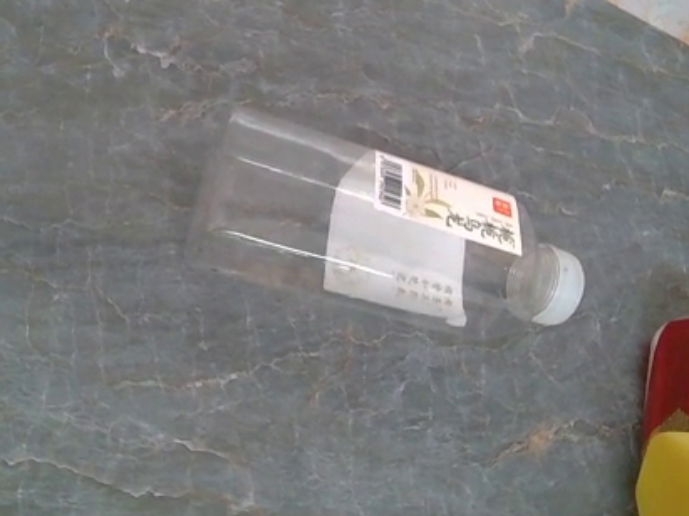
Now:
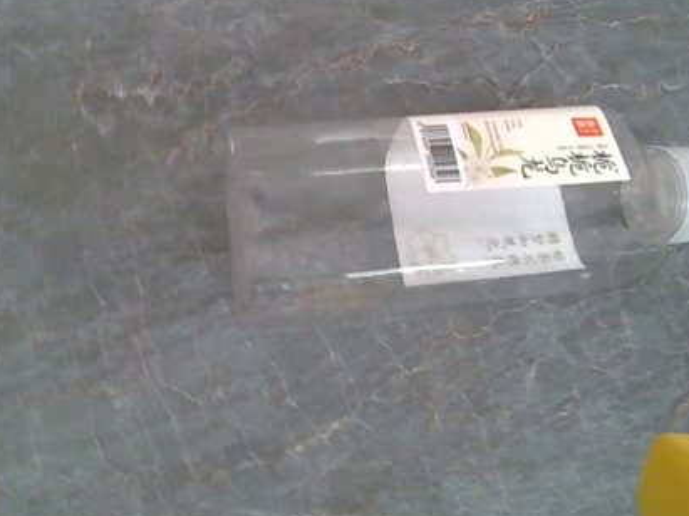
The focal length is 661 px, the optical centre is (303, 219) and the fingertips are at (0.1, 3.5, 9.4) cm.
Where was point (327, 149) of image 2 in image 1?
[302, 152]
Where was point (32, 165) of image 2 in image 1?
[47, 76]
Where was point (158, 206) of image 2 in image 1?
[143, 150]
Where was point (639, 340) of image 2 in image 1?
[488, 391]
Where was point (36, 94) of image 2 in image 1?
[69, 21]
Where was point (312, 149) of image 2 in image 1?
[291, 147]
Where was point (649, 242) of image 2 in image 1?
[518, 313]
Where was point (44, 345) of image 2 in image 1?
[7, 227]
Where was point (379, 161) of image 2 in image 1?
[335, 181]
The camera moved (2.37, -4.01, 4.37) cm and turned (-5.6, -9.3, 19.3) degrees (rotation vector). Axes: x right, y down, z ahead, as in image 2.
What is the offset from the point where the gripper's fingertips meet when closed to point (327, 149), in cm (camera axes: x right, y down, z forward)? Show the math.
In image 1: (302, 152)
Lens distortion: small
Without the rotation = (302, 152) rotated by (5.6, 9.3, -19.3) degrees = (375, 72)
Parallax in y = 72 − 149 = -77 px
Pixels from centre = 72 − 219 = -147 px
Depth = (focal length × move down − pixels from centre × move ahead) / parallax = (661 × (-4.01) − (-147) × 4.37) / (-77) = (-2650.61 − (-642.39)) / (-77) = -2008.22 / (-77) = 26.1 cm
Right of the camera = (x − centre x) × depth / focal length = (327 − 303) × 26.1 / 661 = 0.9 cm
Down from the camera = (y − centre y) × depth / focal length = (149 − 219) × 26.1 / 661 = -2.8 cm
Offset = (right, down, depth) − fingertips = (0.9, -2.8, 26.1) − (0.1, 3.5, 9.4) = (0.8, -6.3, 16.7) cm
Between the fingers? no
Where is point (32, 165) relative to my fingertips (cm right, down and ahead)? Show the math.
In image 1: (47, 76)
Lens distortion: small
Without the rotation = (47, 76) rotated by (5.6, 9.3, -19.3) degrees = (117, 90)
Parallax in x = 117 − 32 = 85 px
Pixels from centre = 117 − 303 = -186 px
Depth = (focal length × move right − pixels from centre × move ahead) / parallax = (661 × 2.37 − (-186) × 4.37) / 85 = (1566.57 − (-812.82)) / 85 = 2379.39 / 85 = 28.0 cm
Right of the camera = (x − centre x) × depth / focal length = (32 − 303) × 28.0 / 661 = -11.5 cm
Down from the camera = (y − centre y) × depth / focal length = (165 − 219) × 28.0 / 661 = -2.3 cm
Offset = (right, down, depth) − fingertips = (-11.5, -2.3, 28.0) − (0.1, 3.5, 9.4) = (-11.6, -5.8, 18.6) cm
Between the fingers? no
